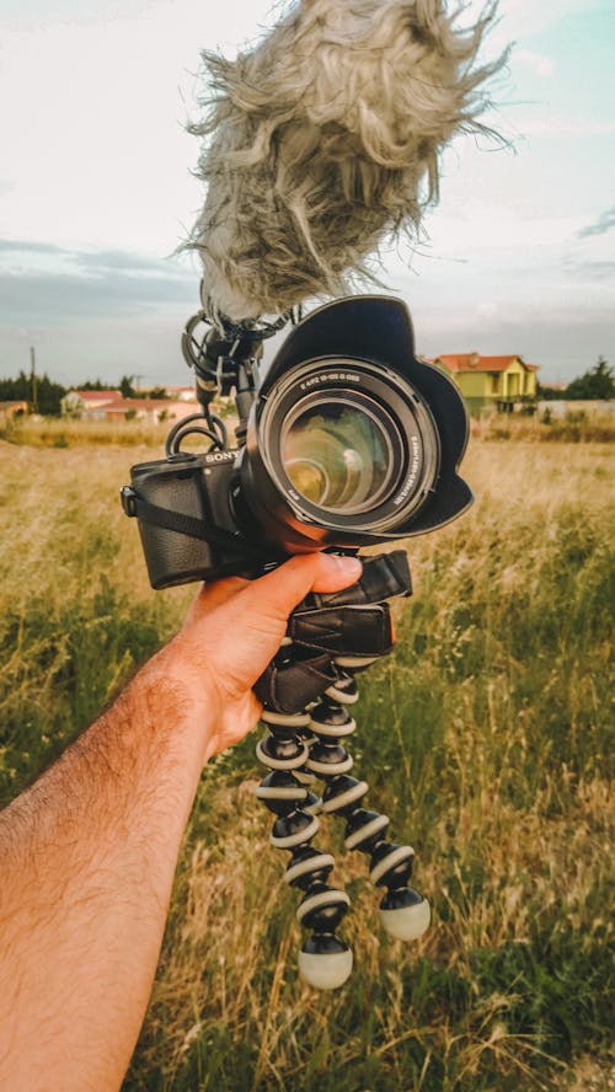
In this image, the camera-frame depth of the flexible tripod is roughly 474 millimeters.
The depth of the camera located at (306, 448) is 439 millimeters.
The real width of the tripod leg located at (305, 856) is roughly 25 millimeters.
